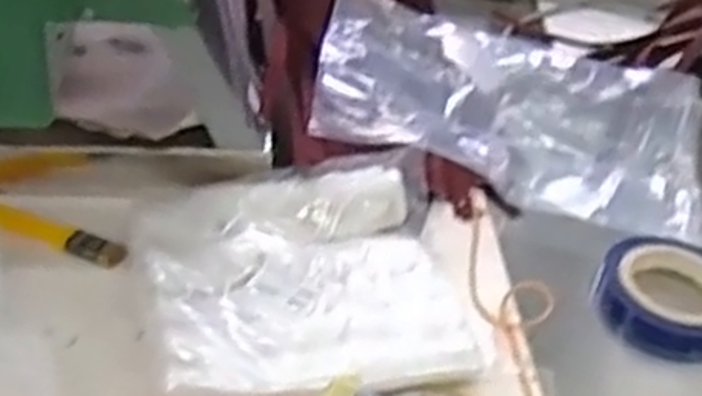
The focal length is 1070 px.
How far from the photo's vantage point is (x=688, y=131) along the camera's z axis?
105.0cm

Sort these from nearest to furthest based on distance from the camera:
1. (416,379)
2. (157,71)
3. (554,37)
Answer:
1. (416,379)
2. (157,71)
3. (554,37)

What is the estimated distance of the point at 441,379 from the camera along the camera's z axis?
750 mm

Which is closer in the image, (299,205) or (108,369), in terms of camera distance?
(108,369)

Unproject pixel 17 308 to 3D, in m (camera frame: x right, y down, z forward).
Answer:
(-0.244, 0.081, 0.782)

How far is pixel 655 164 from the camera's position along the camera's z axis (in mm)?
1021

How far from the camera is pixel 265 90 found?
3.048ft

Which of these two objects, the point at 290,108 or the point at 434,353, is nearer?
the point at 434,353

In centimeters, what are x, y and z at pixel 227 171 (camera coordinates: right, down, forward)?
(-10.5, -2.2, 90.9)

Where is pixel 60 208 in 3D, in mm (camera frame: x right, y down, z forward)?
(-251, 9, 926)

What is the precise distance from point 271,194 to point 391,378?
21.8 cm

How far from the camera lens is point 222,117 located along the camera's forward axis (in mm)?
893

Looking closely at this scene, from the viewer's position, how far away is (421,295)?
2.658ft

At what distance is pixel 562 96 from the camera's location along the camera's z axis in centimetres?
107.9

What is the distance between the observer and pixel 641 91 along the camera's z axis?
3.560 feet

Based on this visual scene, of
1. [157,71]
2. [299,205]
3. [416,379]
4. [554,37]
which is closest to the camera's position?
[416,379]

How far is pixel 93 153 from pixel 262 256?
0.631 feet

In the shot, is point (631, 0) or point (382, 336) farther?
point (631, 0)

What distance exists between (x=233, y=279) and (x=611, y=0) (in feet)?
2.248

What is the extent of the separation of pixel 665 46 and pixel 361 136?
16.00 inches

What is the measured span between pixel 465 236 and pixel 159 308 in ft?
0.937

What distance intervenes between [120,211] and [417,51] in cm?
34.5

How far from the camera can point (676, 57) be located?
112.0 cm
